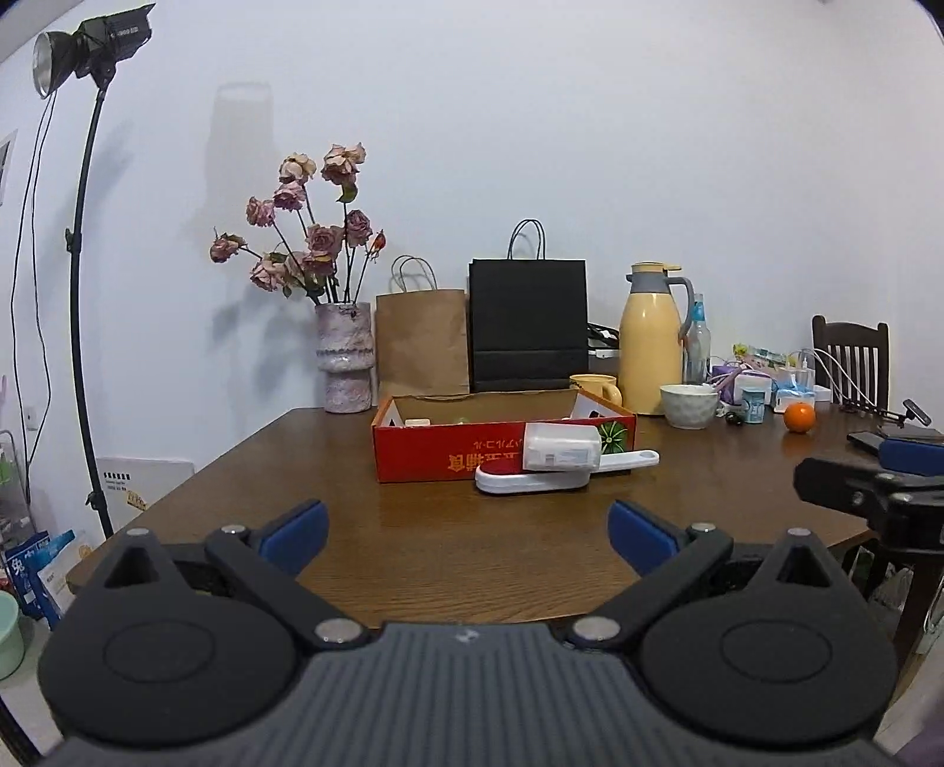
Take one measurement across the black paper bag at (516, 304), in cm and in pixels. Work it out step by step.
Physical span ≈ 25.7 cm
Opposite edges: (469, 306), (586, 303)
Span in the image = √((586 - 469)² + (306 - 303)²) = 117 px
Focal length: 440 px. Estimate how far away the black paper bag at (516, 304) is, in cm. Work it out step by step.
Depth = focal length × physical span / span in the image = 440 × 25.7 / 117 = 96.6 cm
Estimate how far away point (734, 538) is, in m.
0.34
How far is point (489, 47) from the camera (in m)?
0.92
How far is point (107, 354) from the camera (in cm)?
98.1
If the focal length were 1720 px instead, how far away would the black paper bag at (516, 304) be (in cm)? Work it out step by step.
Depth = focal length × physical span / span in the image = 1720 × 25.7 / 117 = 377.8 cm
